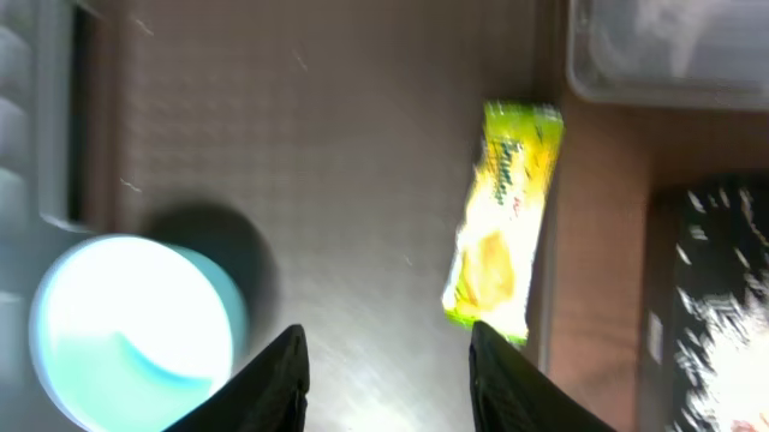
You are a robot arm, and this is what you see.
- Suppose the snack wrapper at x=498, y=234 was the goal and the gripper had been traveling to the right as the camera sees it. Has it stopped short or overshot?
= stopped short
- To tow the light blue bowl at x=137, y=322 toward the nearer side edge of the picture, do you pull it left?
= yes
